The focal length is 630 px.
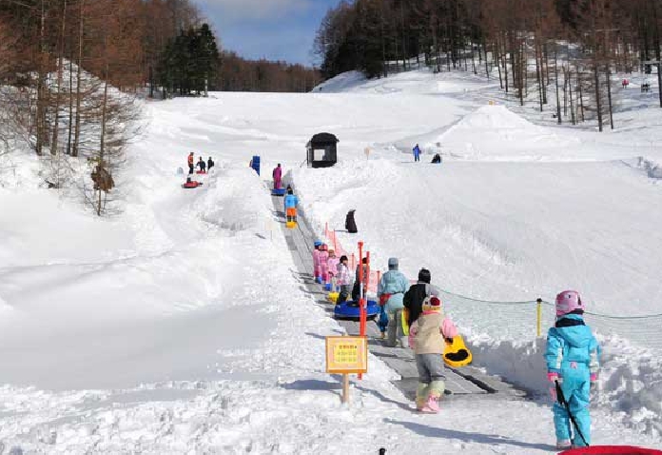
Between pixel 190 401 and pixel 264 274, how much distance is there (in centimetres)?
1275

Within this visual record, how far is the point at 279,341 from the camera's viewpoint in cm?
1138

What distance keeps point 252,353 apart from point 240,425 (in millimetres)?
4215

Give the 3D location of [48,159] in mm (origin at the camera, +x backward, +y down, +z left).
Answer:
(-25882, -2781, 11573)

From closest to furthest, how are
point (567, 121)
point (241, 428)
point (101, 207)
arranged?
point (241, 428) < point (101, 207) < point (567, 121)

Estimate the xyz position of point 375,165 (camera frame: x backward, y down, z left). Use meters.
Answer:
(-35.08, -3.45, -2.45)

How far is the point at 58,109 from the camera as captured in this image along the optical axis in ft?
85.1

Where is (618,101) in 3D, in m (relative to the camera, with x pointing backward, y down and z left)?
(-64.65, -12.85, -29.34)

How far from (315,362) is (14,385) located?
426 cm

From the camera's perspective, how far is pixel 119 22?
29686mm

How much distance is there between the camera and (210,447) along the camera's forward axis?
5.79 metres

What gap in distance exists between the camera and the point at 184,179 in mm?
34777

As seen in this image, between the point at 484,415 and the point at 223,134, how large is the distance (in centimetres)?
5162

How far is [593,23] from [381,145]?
98.6 ft

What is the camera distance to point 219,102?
2905 inches

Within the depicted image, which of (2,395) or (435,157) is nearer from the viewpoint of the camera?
(2,395)

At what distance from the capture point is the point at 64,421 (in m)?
6.59

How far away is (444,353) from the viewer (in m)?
8.17

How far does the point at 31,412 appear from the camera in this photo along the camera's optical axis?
7.37m

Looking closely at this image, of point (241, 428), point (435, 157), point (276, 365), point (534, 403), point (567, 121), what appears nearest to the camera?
point (241, 428)

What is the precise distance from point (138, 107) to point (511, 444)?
91.1ft

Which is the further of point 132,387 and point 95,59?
point 95,59

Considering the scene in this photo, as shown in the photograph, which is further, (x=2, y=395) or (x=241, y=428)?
(x=2, y=395)
